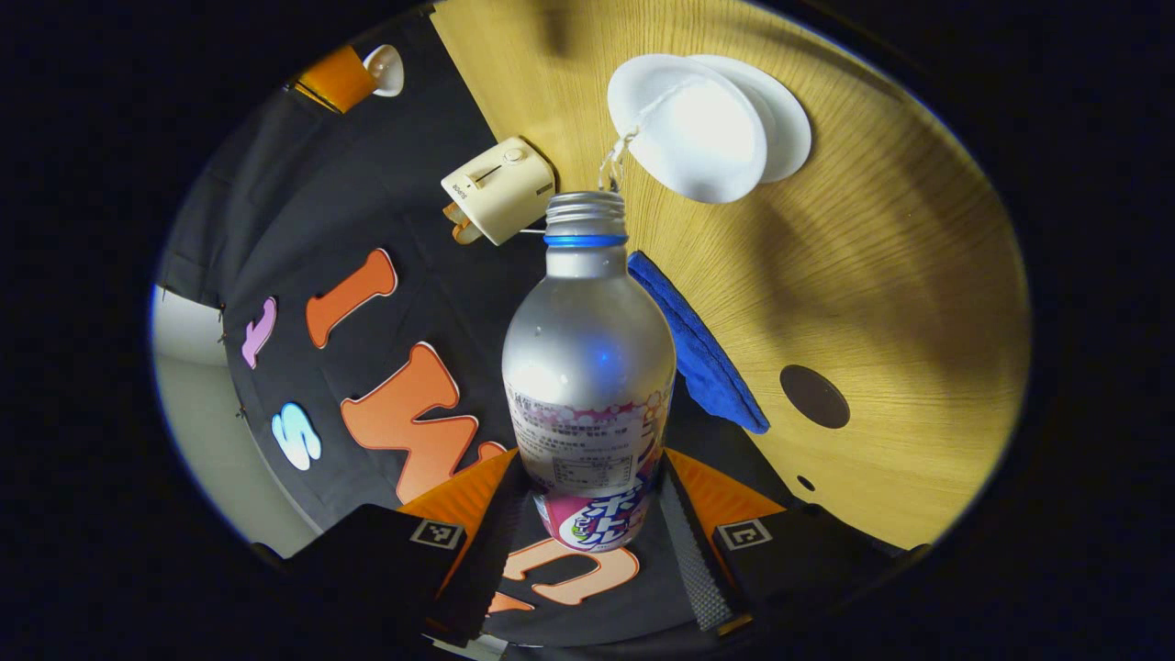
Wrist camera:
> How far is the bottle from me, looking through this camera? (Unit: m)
0.084
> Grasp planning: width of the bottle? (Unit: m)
0.058
